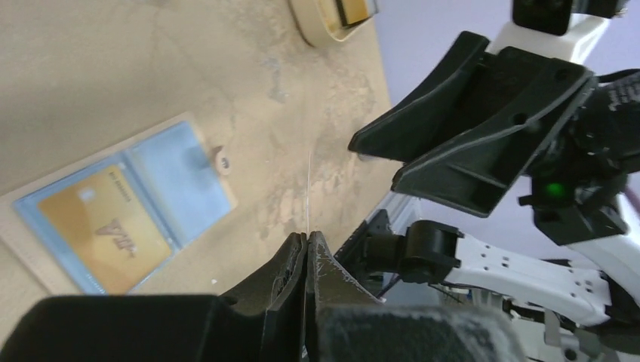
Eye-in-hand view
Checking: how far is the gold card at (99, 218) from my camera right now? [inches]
9.2
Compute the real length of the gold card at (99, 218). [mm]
87
